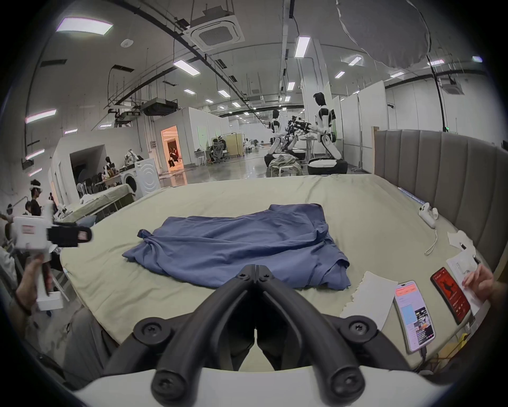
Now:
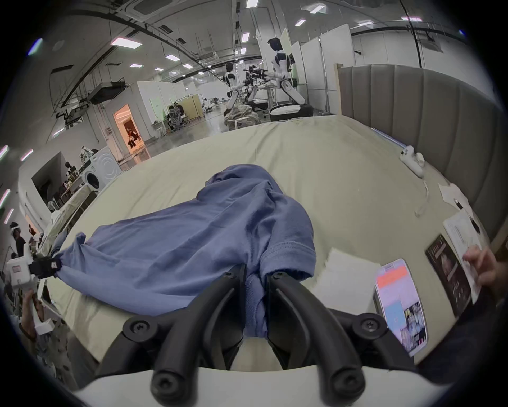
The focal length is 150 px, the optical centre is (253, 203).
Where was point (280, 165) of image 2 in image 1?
[326, 213]
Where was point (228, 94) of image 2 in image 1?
[271, 140]
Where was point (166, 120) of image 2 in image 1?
[208, 151]
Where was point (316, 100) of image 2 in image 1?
[350, 156]
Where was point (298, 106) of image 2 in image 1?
[335, 160]
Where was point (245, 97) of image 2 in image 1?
[285, 144]
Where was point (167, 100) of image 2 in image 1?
[212, 132]
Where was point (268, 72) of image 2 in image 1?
[312, 125]
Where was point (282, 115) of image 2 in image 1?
[320, 168]
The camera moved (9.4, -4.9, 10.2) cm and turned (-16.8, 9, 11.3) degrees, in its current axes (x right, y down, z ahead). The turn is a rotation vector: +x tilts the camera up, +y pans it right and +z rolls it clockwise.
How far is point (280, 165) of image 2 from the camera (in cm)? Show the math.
Same point in image 1: (326, 213)
Lens distortion: too large to triangulate
Estimated depth ≈ 41.3 cm
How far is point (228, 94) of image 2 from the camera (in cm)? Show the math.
Same point in image 1: (271, 140)
Lens distortion: too large to triangulate
Estimated depth ≈ 319.5 cm
